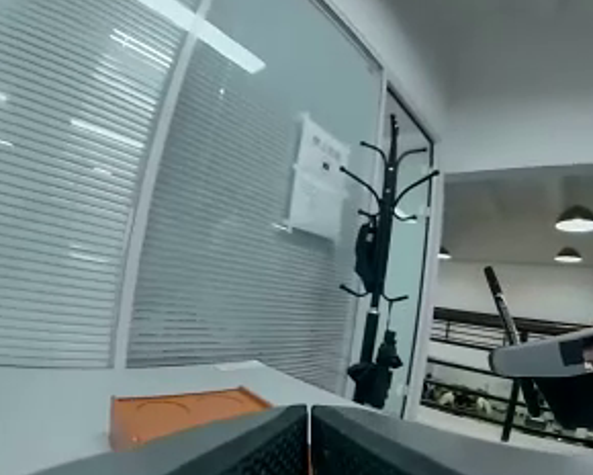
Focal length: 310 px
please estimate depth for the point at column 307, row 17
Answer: Approximately 4.2 feet.
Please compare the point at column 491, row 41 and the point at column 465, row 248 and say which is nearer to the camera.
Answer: The point at column 491, row 41.
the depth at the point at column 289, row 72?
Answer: Approximately 3.9 feet.
